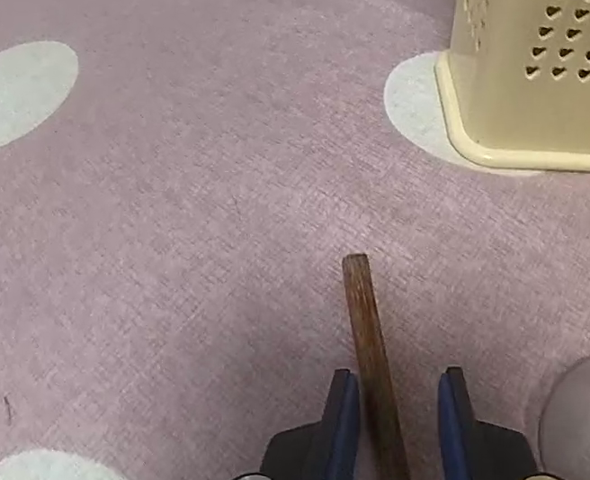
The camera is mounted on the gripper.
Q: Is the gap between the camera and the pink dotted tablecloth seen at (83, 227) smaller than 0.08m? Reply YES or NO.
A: NO
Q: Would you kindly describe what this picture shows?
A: A gripper's two dark jaws are on either side of a brown wooden stick, above a dusty pink surface with large pale spots, with part of a perforated plastic container at the upper right.
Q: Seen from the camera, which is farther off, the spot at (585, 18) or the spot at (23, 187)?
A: The spot at (23, 187)
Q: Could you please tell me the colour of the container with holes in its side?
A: Cream or pale yellow
